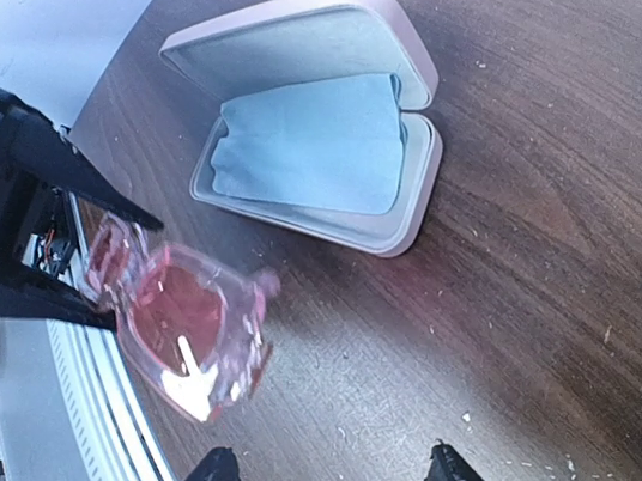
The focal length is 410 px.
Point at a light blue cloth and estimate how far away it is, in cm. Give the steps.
Pixel: (316, 144)
Edge pixels: (307, 84), (307, 206)
Size in pixels = 206 − 84 = 122 px
True size ≈ 6.6 cm
Distance from the camera = focal length × true size / size in pixels = 410 × 6.6 / 122 = 22.2 cm
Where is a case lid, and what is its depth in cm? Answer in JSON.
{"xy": [344, 30], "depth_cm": 15.0}
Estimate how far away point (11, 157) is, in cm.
13.0
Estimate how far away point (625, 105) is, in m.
0.14
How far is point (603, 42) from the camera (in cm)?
14.6
